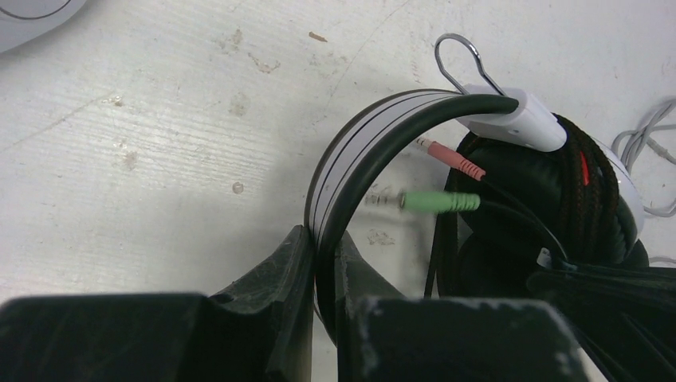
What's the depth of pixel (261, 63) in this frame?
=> 21.0cm
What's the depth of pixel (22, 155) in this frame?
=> 16.8cm
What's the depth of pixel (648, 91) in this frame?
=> 35.1cm
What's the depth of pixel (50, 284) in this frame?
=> 17.2cm
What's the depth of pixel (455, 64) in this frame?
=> 26.3cm
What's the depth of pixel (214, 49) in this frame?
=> 20.0cm
